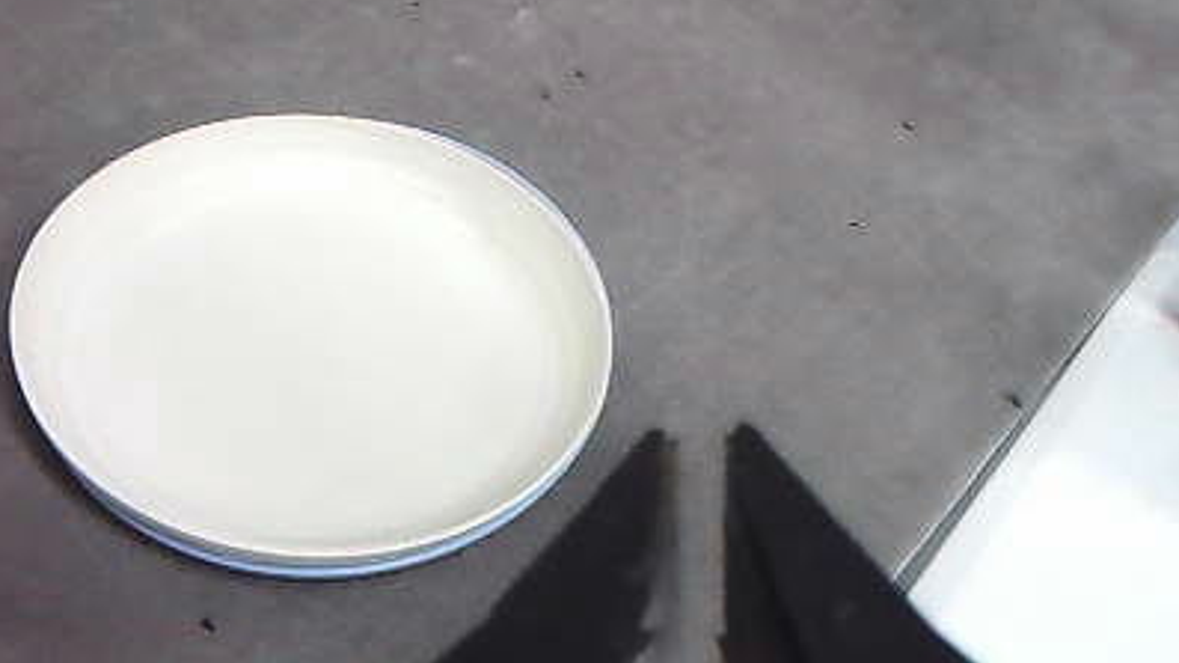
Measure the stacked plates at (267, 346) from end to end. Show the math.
True size: about 20.9 cm
Endpoints: (10, 346), (613, 346)
Apparent size = 613 - 10 = 603 px
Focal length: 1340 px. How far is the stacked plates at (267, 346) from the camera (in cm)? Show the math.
Depth = focal length * true size / apparent size = 1340 * 20.9 / 603 = 46.4 cm
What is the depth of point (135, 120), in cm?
56.2
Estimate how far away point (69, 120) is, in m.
0.55
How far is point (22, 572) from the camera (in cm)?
42.2
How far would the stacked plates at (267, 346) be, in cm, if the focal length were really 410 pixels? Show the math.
Depth = focal length * true size / apparent size = 410 * 20.9 / 603 = 14.2 cm
